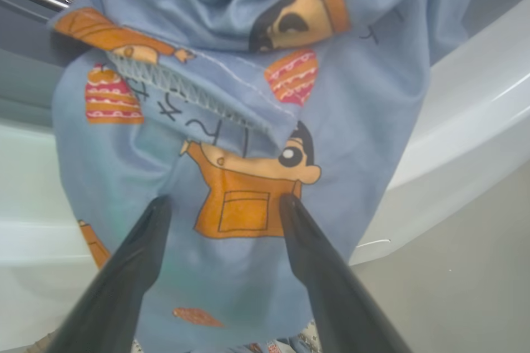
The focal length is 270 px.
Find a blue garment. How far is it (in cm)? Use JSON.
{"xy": [236, 100], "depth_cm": 6.6}
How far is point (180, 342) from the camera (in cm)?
11.9
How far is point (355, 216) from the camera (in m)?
0.104
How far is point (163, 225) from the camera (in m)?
0.085
